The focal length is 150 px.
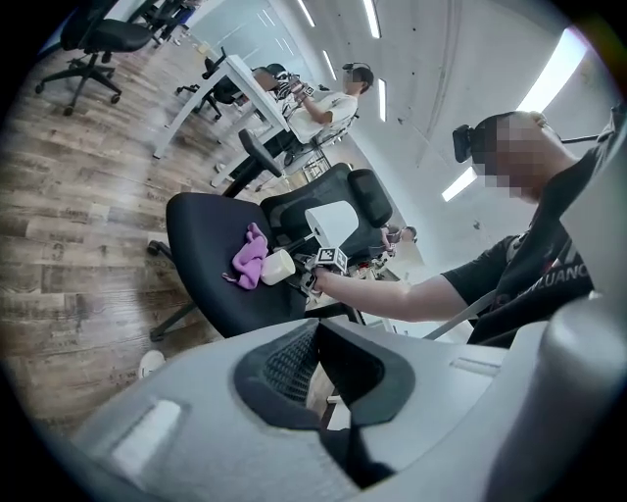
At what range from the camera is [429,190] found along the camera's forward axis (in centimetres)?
335.6

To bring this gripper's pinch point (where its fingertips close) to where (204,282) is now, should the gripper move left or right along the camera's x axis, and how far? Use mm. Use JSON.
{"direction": "left", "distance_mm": 229}

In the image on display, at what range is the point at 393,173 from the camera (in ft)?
12.166

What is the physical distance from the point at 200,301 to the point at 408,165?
4.938 m

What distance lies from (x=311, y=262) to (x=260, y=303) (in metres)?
0.210

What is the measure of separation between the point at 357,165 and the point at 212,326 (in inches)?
191.29

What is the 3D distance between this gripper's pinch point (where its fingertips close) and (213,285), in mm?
265

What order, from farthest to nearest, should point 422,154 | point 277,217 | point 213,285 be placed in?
point 422,154, point 277,217, point 213,285

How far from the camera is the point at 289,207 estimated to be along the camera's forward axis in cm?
69.9

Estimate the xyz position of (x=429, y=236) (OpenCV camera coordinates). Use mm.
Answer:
(3133, -260, 3485)

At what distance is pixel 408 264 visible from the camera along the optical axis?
13.813ft

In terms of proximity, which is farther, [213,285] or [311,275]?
[311,275]

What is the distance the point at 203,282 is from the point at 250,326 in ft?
0.462

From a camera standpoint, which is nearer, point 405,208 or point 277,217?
point 277,217

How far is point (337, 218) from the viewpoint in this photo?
58.3 cm

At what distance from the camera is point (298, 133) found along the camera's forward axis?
1.016m

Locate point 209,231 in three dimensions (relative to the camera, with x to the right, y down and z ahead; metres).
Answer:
(-0.247, -0.033, 0.301)

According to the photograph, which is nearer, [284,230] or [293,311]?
[293,311]

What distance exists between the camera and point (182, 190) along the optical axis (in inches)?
30.06

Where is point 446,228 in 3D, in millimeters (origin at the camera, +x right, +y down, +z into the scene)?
(3601, -477, 3293)

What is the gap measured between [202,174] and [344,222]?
1.208 meters

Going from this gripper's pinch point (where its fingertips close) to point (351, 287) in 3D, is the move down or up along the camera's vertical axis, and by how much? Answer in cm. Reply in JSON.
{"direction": "down", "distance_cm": 6.2}

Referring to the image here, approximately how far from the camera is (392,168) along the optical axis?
3.695 meters

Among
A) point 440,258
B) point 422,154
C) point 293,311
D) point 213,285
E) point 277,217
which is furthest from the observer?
point 440,258

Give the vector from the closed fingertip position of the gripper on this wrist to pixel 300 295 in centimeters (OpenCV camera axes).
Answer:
(-6.9, 14.3, 46.1)

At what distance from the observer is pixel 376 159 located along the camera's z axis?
3823mm

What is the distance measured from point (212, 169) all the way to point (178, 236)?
1.266 m
